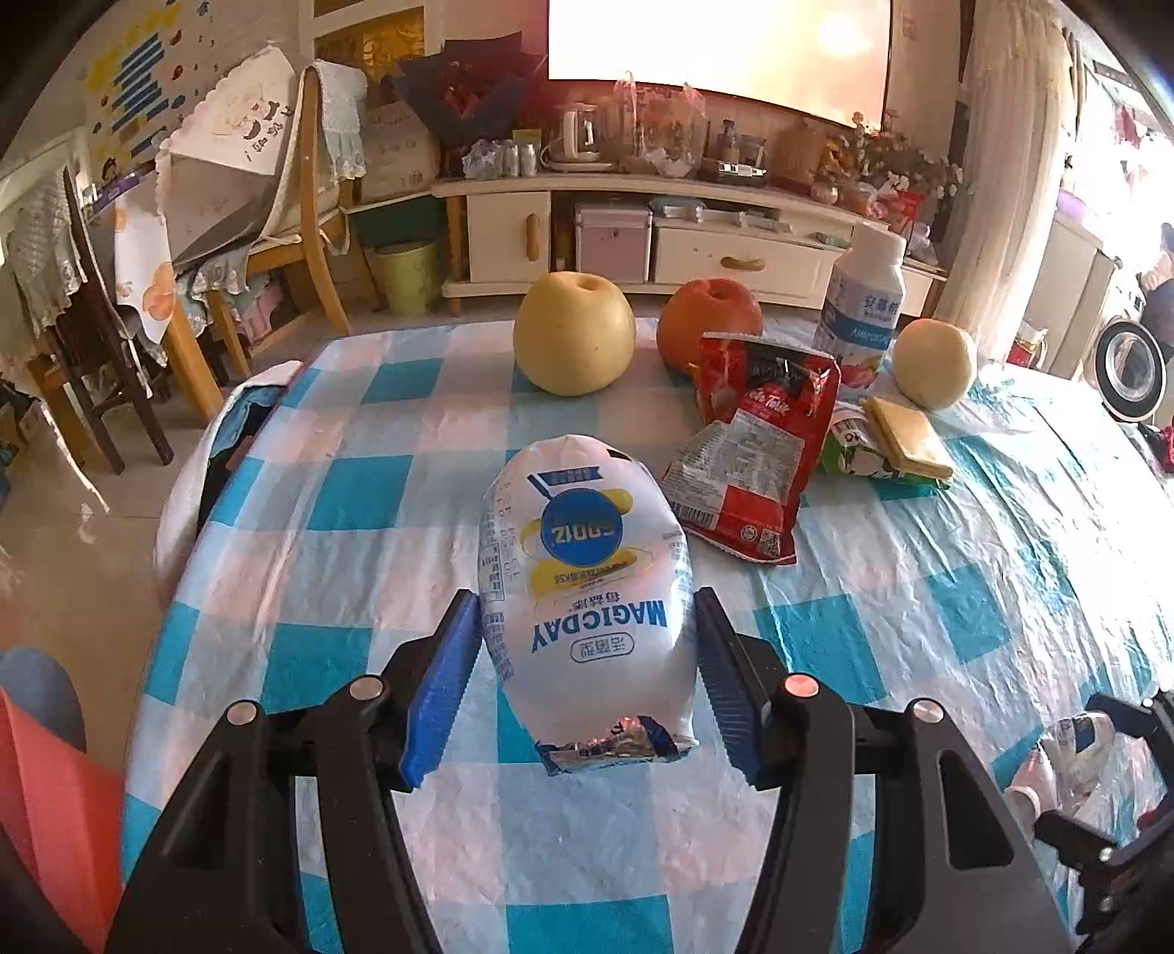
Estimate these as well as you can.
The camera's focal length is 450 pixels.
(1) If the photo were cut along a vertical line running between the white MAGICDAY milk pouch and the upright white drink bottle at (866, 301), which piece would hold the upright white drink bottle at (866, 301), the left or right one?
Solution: right
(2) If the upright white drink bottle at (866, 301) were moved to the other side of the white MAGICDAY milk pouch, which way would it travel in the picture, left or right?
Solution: left
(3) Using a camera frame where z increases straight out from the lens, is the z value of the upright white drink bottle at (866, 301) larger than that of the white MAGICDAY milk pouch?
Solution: yes
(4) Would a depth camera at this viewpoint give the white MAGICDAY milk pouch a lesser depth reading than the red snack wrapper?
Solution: yes
